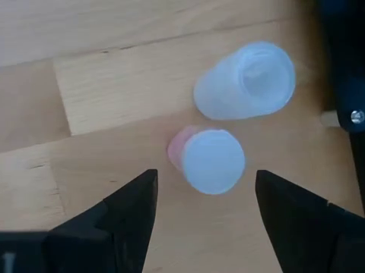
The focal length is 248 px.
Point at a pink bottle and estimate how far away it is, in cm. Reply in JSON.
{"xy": [206, 158], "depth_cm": 9.9}
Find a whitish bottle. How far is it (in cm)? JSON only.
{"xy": [249, 80], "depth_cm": 10.4}
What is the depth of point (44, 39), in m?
0.143
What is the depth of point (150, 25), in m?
0.155
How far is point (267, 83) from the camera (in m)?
0.105
